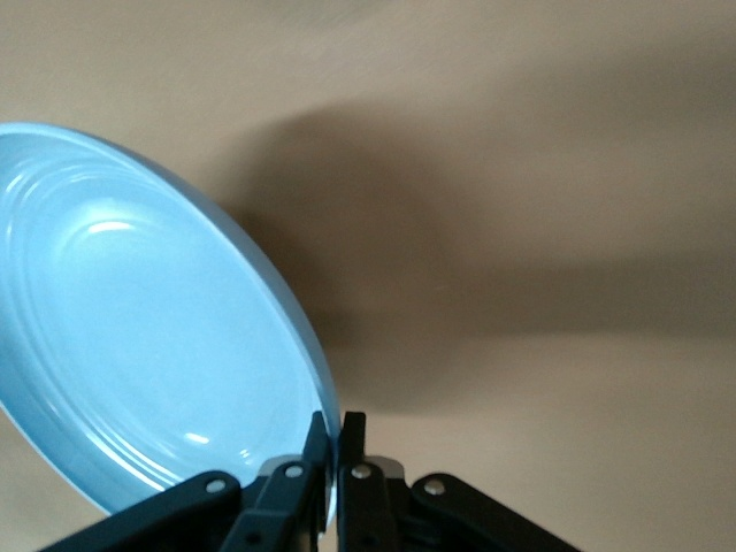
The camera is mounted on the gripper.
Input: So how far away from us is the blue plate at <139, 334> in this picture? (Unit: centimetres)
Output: 19.4 cm, roughly.
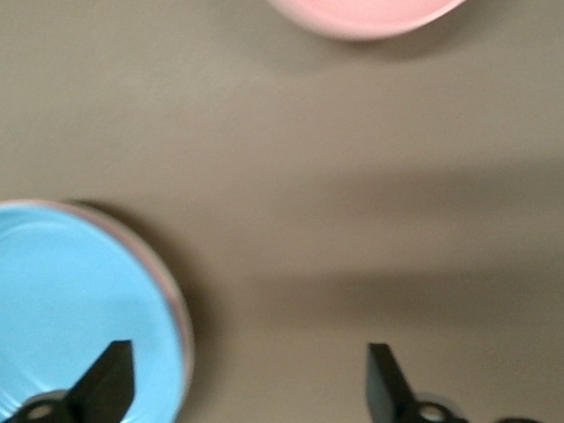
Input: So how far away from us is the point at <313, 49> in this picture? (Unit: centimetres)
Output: 27.2 cm, roughly.
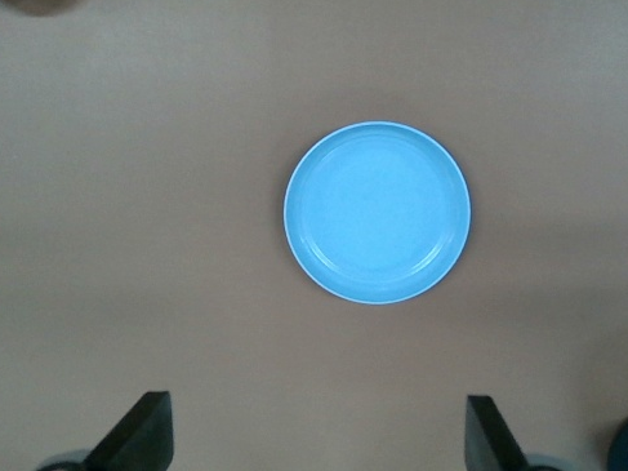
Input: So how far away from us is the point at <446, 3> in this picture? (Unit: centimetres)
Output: 49.3 cm, roughly.
